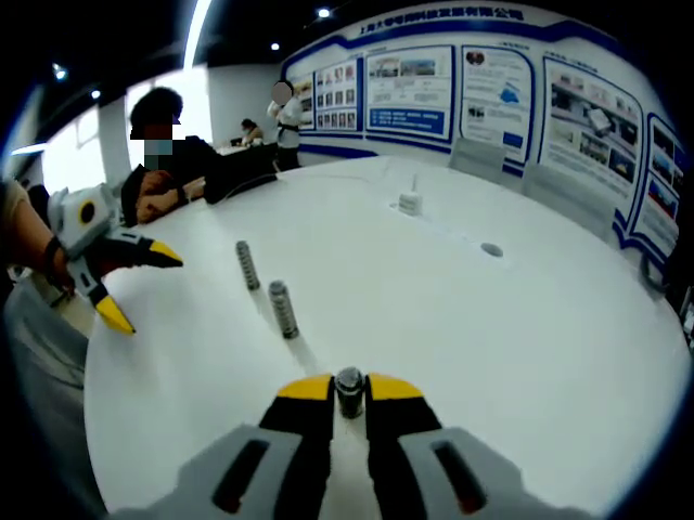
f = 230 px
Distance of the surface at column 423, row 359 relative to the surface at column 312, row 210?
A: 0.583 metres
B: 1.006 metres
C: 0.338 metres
C
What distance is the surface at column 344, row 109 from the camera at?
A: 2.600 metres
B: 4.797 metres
A
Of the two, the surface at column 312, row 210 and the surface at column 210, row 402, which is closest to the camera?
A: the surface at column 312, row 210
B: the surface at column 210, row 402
B
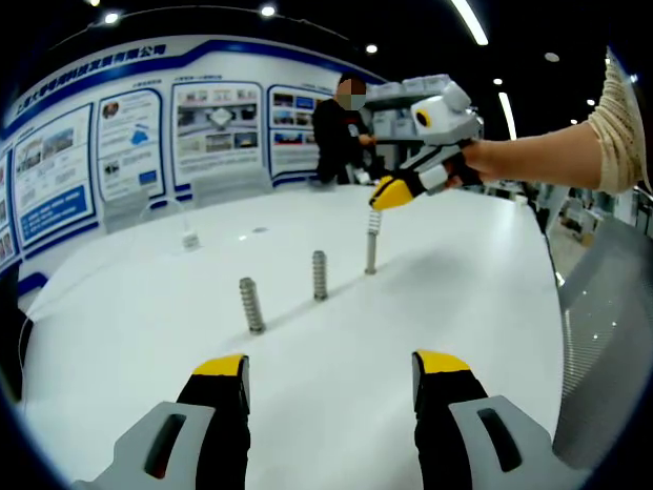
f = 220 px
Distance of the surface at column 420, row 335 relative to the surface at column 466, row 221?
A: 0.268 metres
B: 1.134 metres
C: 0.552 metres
C
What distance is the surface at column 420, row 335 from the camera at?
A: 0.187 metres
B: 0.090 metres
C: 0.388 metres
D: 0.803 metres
A
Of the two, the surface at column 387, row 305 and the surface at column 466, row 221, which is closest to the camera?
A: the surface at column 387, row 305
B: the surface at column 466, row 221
A
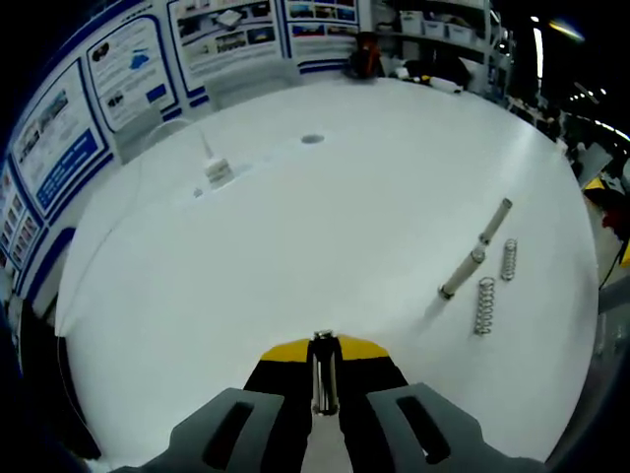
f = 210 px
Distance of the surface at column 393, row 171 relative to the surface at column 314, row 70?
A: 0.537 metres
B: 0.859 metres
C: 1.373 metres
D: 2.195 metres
D
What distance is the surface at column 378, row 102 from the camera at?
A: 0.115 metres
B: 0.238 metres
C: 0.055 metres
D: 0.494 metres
D
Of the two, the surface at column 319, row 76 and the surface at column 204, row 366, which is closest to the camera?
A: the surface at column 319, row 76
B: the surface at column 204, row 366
B
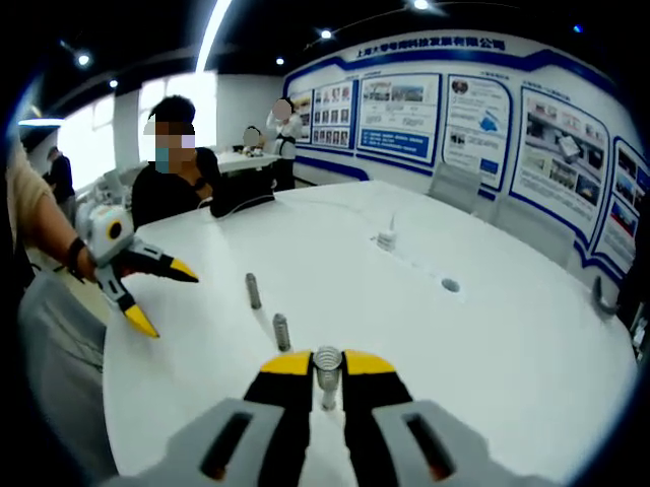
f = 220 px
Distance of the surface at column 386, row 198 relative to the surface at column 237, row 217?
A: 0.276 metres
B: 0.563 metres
B
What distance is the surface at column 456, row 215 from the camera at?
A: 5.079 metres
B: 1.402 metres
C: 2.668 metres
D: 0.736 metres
D
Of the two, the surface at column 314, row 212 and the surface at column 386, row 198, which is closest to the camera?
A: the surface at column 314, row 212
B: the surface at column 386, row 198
A
